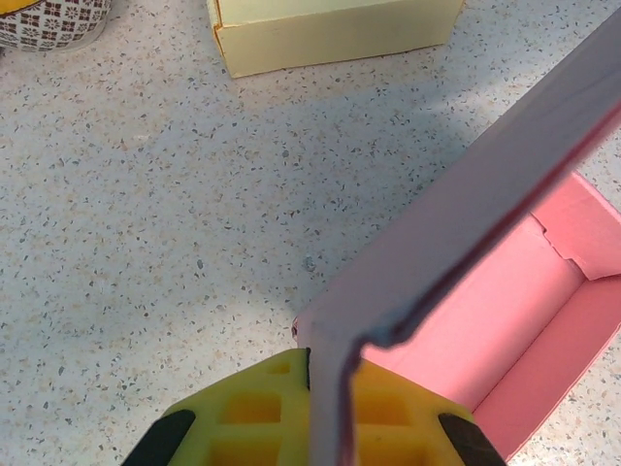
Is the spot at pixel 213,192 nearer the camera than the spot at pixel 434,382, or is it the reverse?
The closer one is the spot at pixel 434,382.
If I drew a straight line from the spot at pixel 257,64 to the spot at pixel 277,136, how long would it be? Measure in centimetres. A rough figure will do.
roughly 5 cm
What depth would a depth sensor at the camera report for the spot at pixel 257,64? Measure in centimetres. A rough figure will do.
24 cm or so.
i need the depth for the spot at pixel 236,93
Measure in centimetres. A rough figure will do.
Approximately 25 cm.
